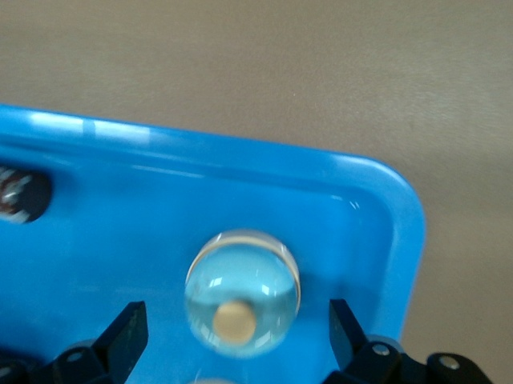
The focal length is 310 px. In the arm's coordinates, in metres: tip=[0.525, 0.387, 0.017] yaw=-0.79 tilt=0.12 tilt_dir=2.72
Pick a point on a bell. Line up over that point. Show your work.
Bell: pixel (244, 292)
Going straight down, the gripper lands at: (237, 305)
Offset right in the picture ≈ 0.006 m
Offset up in the picture ≈ 0.015 m
Picture right, in the arm's axes = (cos(yaw), sin(yaw)) = (cos(-0.79), sin(-0.79)) = (0.704, -0.710)
Picture up, in the arm's axes = (-sin(yaw), cos(yaw)) = (0.710, 0.704)
Move = offset right × picture right + offset up × picture up = 0.006 × (0.704, -0.710) + 0.015 × (0.710, 0.704) = (0.015, 0.006) m
Goal = tip + move = (0.525, 0.387) + (0.015, 0.006) = (0.540, 0.393) m
Length of the move = √(0.015² + 0.006²) = 0.016 m
Lined up already (within 0.02 m)? 0.016 < 0.02, so yes
